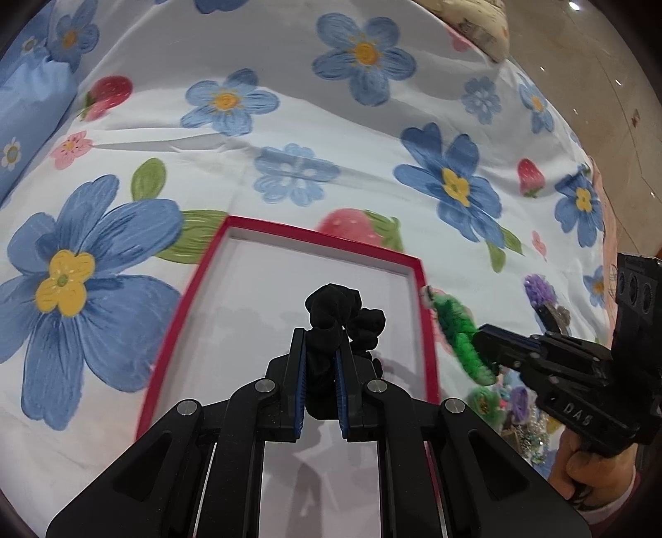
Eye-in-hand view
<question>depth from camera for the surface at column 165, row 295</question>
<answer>0.189 m</answer>
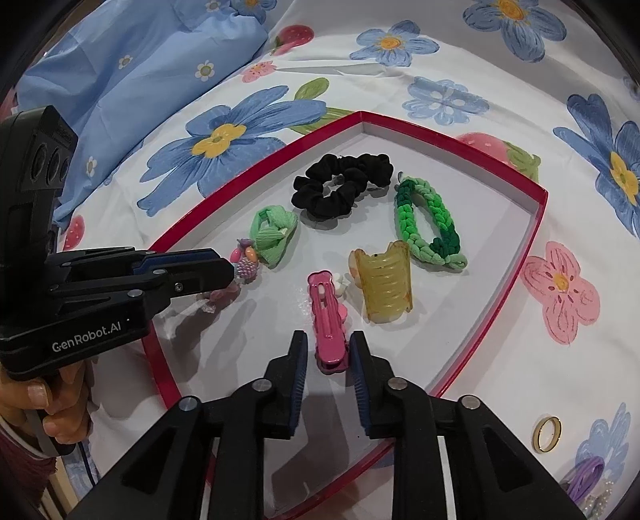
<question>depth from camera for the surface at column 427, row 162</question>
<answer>0.197 m</answer>
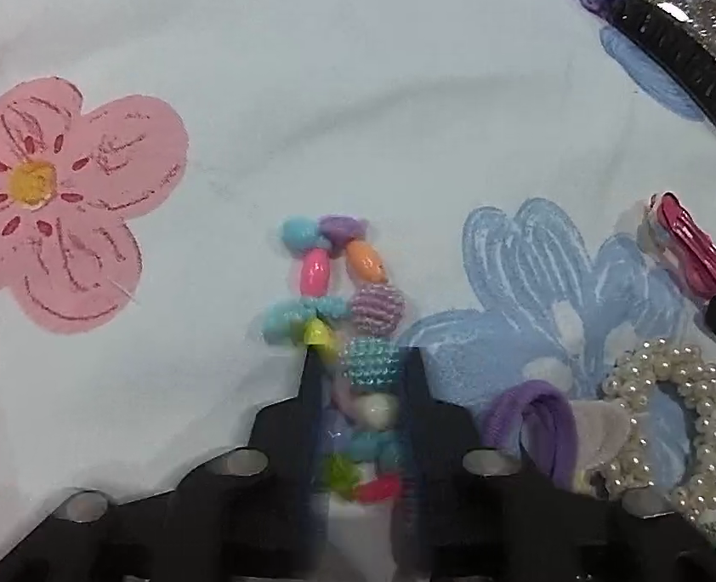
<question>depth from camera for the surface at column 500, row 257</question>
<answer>0.147 m</answer>
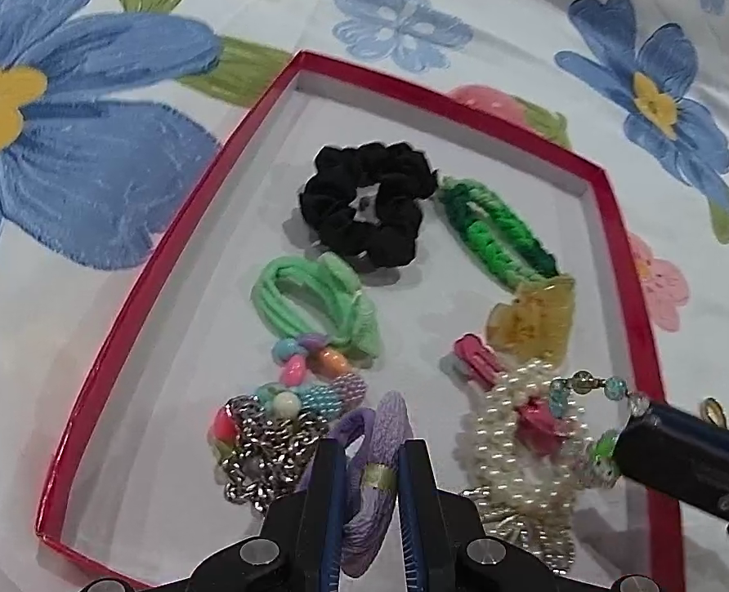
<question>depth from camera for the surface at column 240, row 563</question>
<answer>0.072 m</answer>
